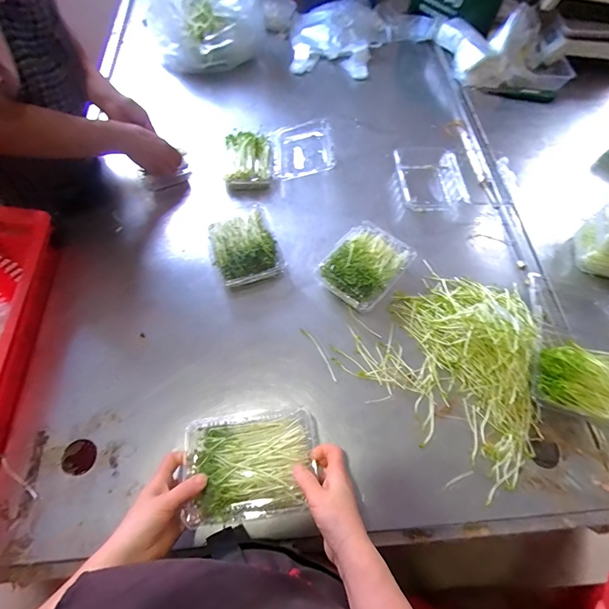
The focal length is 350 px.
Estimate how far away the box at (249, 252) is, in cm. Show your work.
Edge pixels: (230, 217), (257, 281)
Actual size ≈ 13.9 cm
Apparent size = sqrt((257 - 230)^2 + (281 - 217)^2) = 69 px
Distance from the camera = focal length * actual size / apparent size = 350 * 13.9 / 69 = 70.5 cm
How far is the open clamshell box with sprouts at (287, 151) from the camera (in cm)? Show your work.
Edge pixels: (225, 176), (335, 161)
Actual size ≈ 25.9 cm
Apparent size = sqrt((335 - 225)^2 + (176 - 161)^2) = 111 px
Distance from the camera = focal length * actual size / apparent size = 350 * 25.9 / 111 = 81.7 cm
